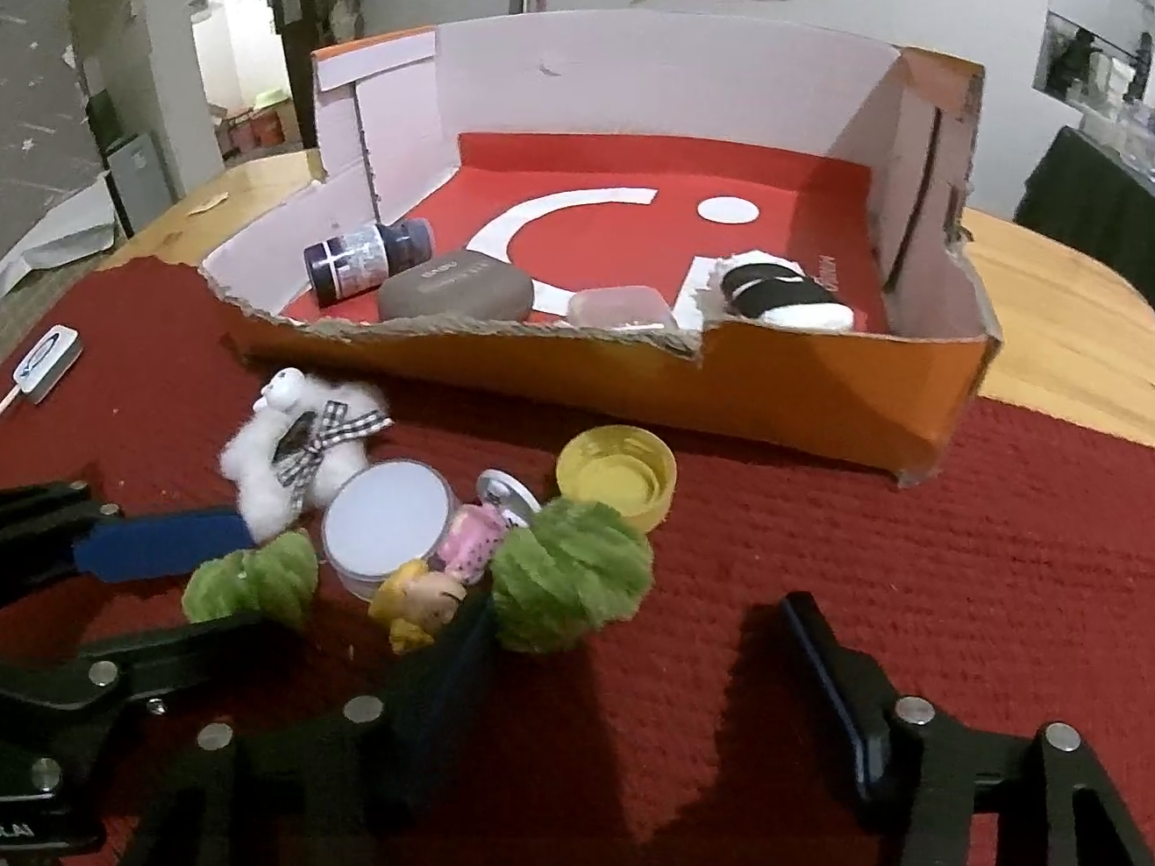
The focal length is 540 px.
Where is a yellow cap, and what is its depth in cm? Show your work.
Pixel: (622, 467)
Opposite edges: (567, 445), (671, 494)
Size in pixels = sqrt((671 - 567)^2 + (494 - 445)^2) = 115 px
Real size: about 3.0 cm
Distance from the camera = focal length * real size / size in pixels = 540 * 3.0 / 115 = 14.1 cm
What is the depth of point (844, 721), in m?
0.073
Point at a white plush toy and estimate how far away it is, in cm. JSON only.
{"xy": [290, 395], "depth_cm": 15.0}
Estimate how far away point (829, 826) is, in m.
0.092
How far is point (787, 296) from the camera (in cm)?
15.6
